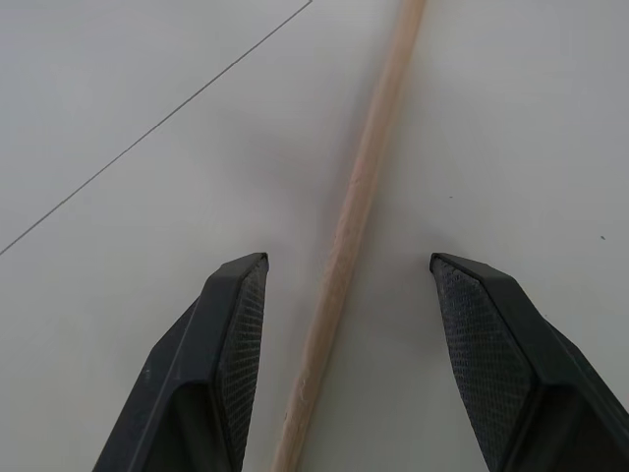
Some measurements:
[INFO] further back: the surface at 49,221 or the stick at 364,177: The surface at 49,221.
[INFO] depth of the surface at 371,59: 12.1 cm.
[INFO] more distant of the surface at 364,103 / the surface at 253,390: The surface at 364,103.
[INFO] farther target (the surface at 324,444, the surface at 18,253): The surface at 18,253.
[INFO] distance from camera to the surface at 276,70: 13.0 cm.
